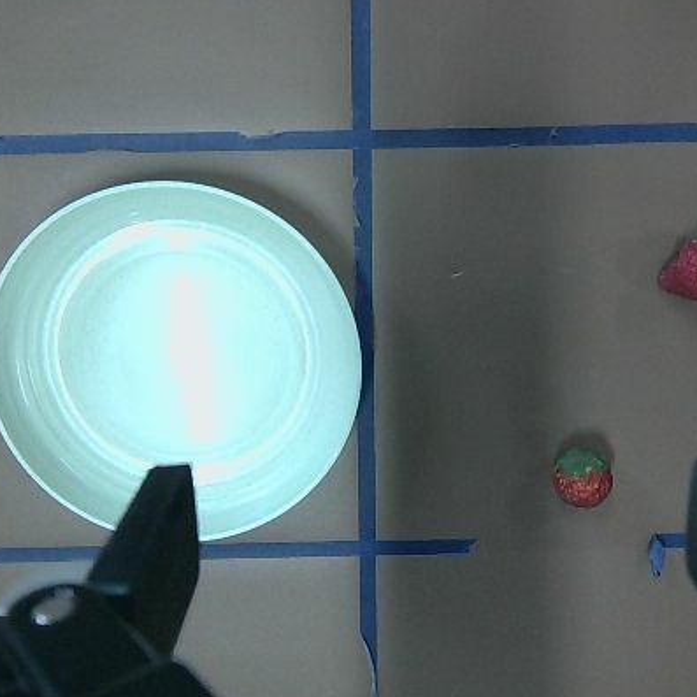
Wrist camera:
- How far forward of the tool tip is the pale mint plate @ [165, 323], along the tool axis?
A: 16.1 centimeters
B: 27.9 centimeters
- B
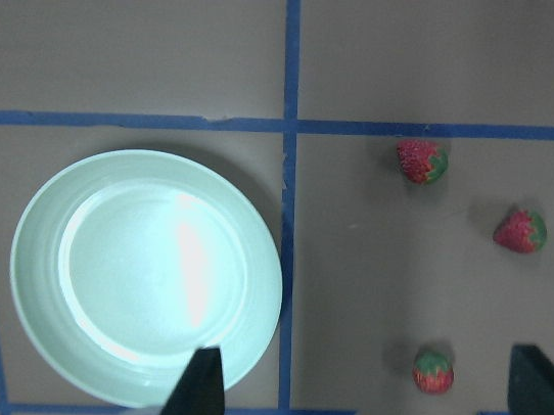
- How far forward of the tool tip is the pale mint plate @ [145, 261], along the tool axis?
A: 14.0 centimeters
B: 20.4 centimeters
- B
